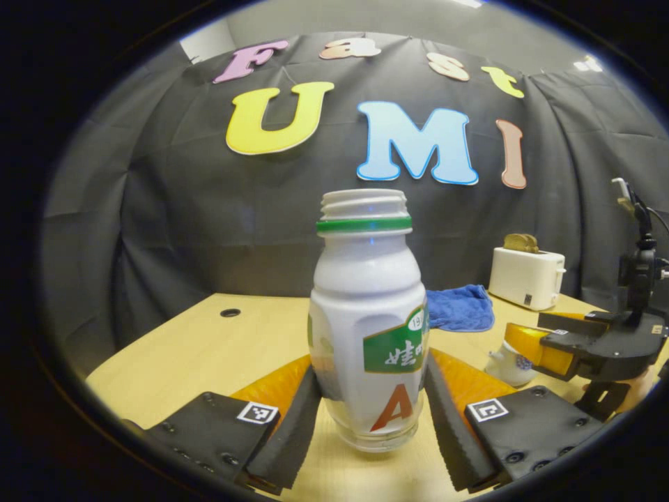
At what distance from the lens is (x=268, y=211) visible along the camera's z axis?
641 millimetres

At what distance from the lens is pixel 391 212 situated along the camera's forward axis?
3.40 inches

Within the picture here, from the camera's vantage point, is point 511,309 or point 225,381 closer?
point 225,381

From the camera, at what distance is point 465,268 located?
623mm

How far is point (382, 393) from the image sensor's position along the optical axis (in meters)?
0.08

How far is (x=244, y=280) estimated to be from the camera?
68.6 cm

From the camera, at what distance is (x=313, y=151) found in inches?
23.91

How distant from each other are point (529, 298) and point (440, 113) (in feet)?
2.38

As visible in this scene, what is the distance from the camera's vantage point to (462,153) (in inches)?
21.98

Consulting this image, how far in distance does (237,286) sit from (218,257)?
13.0 cm

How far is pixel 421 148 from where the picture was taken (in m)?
0.57

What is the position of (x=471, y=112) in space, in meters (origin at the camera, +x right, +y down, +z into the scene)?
(0.472, -0.588, 0.537)

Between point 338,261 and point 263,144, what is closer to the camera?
point 338,261

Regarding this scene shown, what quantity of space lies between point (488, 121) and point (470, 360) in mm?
883

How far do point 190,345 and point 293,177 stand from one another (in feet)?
1.88

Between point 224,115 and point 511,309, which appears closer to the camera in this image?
point 511,309

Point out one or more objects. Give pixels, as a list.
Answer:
- water bottle [367,321]

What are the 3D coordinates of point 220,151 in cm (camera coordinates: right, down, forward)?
(-40.7, -38.2, 61.7)
